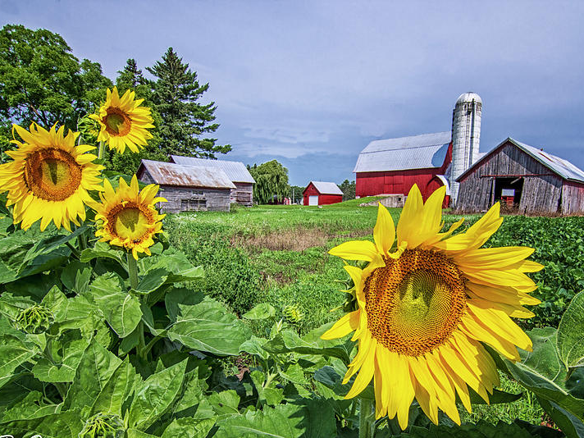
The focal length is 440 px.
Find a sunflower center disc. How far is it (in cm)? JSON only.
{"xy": [414, 302], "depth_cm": 46.3}
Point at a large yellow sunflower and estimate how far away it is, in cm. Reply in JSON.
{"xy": [432, 308], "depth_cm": 46.6}
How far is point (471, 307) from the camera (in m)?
0.467
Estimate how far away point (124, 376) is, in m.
0.488
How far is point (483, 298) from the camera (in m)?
0.468
